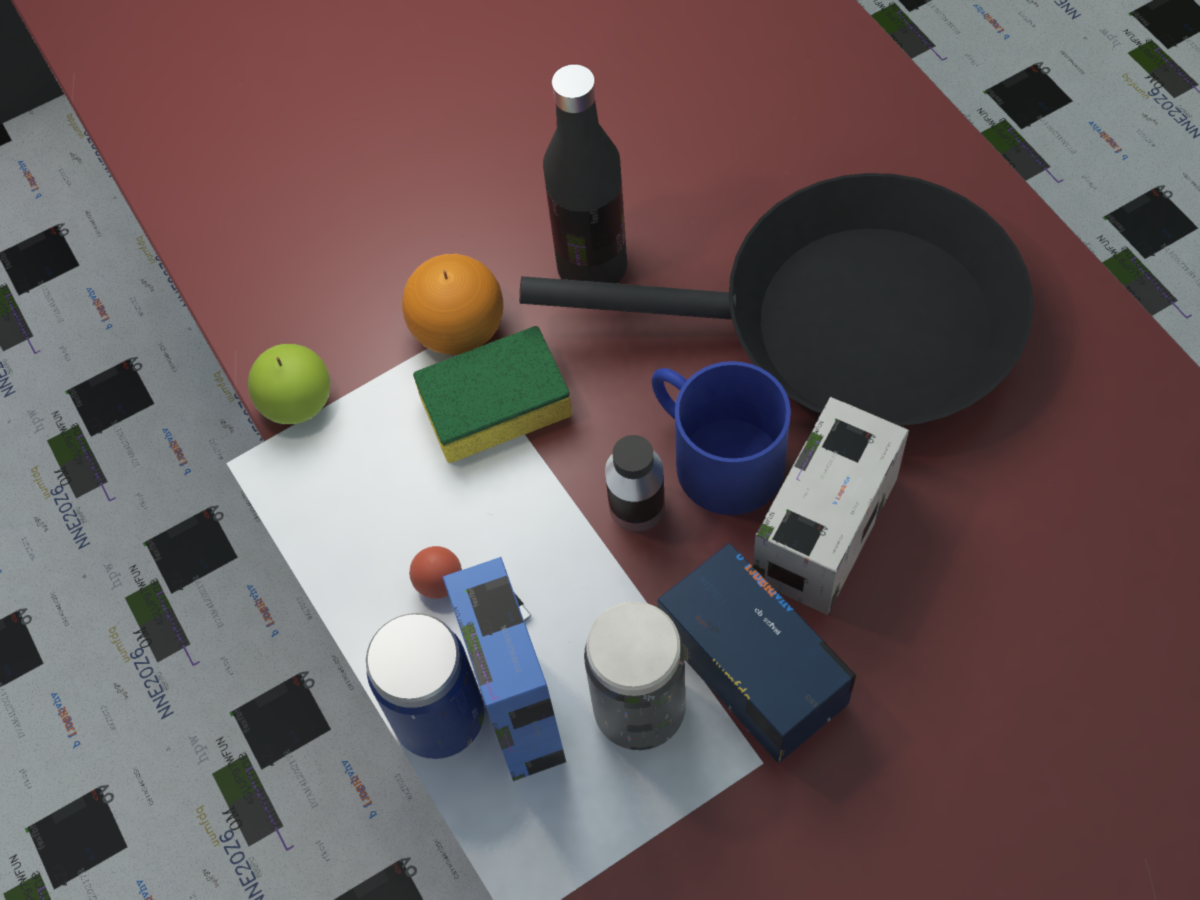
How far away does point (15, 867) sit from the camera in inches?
77.08

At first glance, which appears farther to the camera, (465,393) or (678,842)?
(465,393)

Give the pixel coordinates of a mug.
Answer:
[728,428]

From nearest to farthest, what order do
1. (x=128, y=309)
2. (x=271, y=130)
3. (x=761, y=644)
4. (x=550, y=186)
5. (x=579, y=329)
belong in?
(x=761, y=644)
(x=550, y=186)
(x=579, y=329)
(x=271, y=130)
(x=128, y=309)

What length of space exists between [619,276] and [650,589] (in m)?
0.28

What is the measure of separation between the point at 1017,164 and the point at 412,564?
4.913 feet

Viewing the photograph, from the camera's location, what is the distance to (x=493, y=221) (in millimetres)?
1372

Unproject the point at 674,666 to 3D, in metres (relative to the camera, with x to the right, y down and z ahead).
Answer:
(0.049, 0.142, 1.039)

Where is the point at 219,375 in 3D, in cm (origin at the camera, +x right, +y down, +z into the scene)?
(-54.5, -10.7, 227.5)

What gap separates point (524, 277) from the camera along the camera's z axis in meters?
1.25

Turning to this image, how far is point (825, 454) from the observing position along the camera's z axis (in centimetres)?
115.7

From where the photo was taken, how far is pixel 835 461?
3.787ft

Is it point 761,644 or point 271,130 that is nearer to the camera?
point 761,644

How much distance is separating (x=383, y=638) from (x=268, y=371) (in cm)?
28.6

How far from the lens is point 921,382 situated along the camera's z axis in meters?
1.27

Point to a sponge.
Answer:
(493, 394)

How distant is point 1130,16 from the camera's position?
2492mm

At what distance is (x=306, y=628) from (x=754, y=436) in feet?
3.29

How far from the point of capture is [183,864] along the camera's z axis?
1.95 meters
